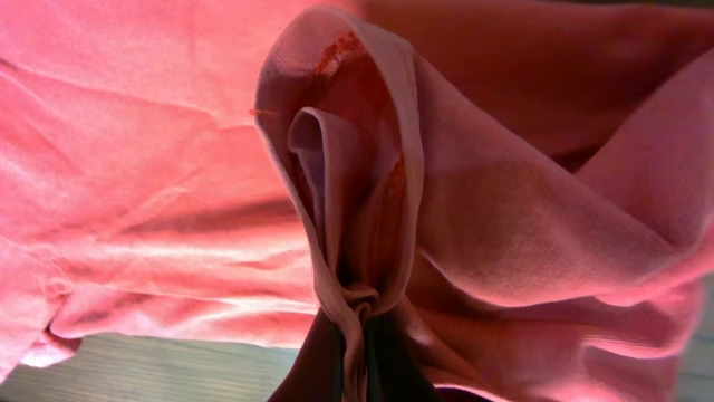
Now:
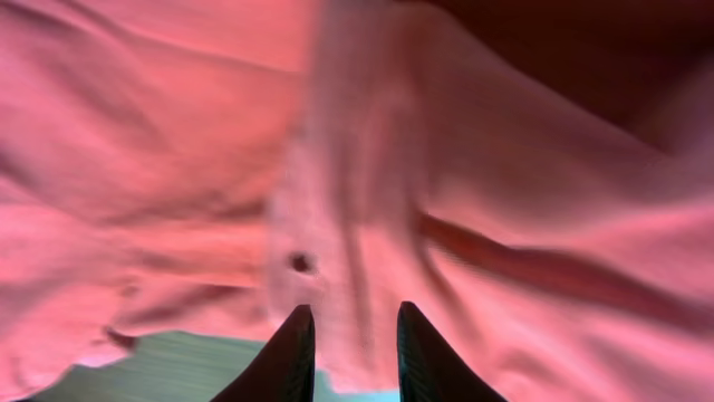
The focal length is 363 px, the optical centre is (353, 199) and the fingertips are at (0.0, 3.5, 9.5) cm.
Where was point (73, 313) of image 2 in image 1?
[10, 319]
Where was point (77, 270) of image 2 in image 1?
[9, 281]
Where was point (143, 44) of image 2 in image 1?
[45, 83]
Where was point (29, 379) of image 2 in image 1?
out of view
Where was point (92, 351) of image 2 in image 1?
[35, 352]
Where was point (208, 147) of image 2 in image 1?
[111, 170]
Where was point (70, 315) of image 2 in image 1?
[9, 321]
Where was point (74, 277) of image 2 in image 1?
[7, 287]
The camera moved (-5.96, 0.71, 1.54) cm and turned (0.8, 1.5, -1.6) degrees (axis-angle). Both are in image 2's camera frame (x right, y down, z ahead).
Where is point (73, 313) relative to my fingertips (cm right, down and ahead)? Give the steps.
Same point in image 1: (10, 319)
Lens distortion: small
Corrected for the turn = (10, 319) rotated by (-0.8, -1.5, 1.6) degrees = (-14, 318)
Shift in x = -14 − 73 = -87 px
Pixels from centre = -14 − 353 = -367 px
Depth = (focal length × move right − pixels from centre × move ahead) / shift = (363 × (-5.96) − (-367) × 1.54) / (-87) = (-2163.48 − (-565.18)) / (-87) = -1598.3 / (-87) = 18.4 cm
Right of the camera ≈ -14.4 cm
Down from the camera ≈ 5.8 cm
Offset = (right, down, depth) − fingertips = (-14.4, 5.8, 18.4) − (0.0, 3.5, 9.5) = (-14.4, 2.3, 8.9) cm
Is that point where the fingertips would close? no
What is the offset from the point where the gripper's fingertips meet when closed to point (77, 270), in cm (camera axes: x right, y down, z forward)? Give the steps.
Same point in image 1: (9, 281)
Lens distortion: small
Corrected for the turn = (9, 281) rotated by (-0.8, -1.5, 1.6) degrees = (-13, 278)
Shift in x = -13 − 77 = -90 px
Pixels from centre = -13 − 353 = -366 px
Depth = (focal length × move right − pixels from centre × move ahead) / shift = (363 × (-5.96) − (-366) × 1.54) / (-90) = (-2163.48 − (-563.64)) / (-90) = -1599.84 / (-90) = 17.8 cm
Right of the camera ≈ -13.7 cm
Down from the camera ≈ 3.5 cm
Offset = (right, down, depth) − fingertips = (-13.7, 3.5, 17.8) − (0.0, 3.5, 9.5) = (-13.7, 0.0, 8.3) cm
Is that point where the fingertips would close? no
